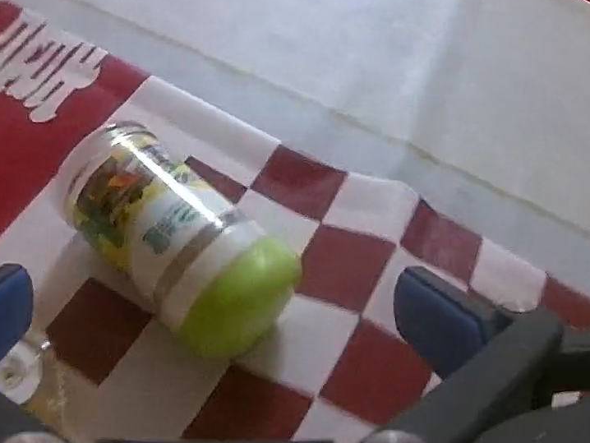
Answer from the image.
**Which side of the dispenser would I tap, right or left as seen in the image, to move it farther from the green cap located at x=243, y=299?
A. right B. left**
A. right

**Counting pixel columns from the left edge, does the green cap located at x=243, y=299 sit in a lower-numbered column than the dispenser?
A. no B. yes**
A. no

